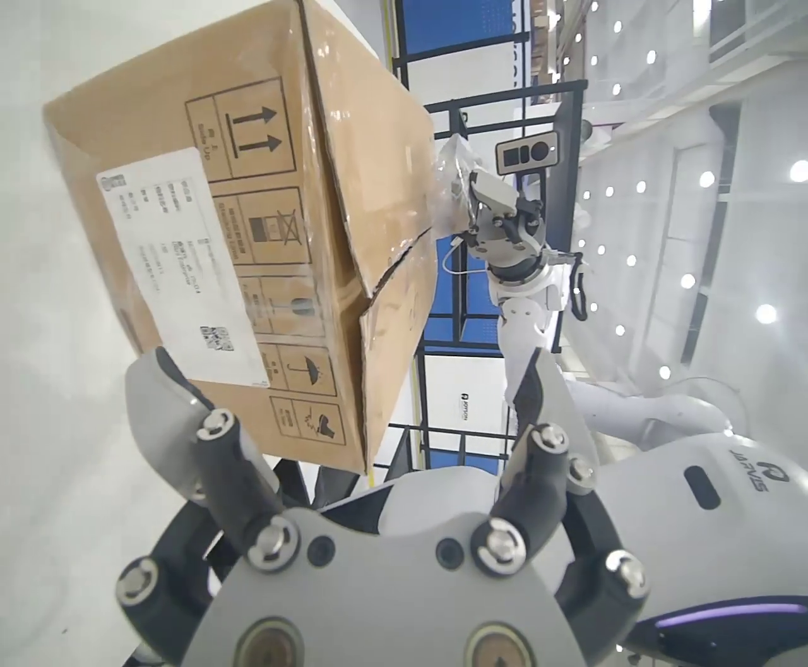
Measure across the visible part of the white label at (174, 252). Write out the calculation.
Actual size ≈ 11.9 cm
Opposite edges: (145, 159), (214, 382)
Apparent size = sqrt((214 - 145)^2 + (382 - 159)^2) = 233 px
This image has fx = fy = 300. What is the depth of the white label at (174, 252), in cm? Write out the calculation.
Distance = focal length * actual size / apparent size = 300 * 11.9 / 233 = 15.3 cm
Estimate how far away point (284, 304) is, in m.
0.144
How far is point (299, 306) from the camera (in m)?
0.143
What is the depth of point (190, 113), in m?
0.112
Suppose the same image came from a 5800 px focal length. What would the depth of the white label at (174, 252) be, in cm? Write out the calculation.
Distance = focal length * actual size / apparent size = 5800 * 11.9 / 233 = 296.2 cm
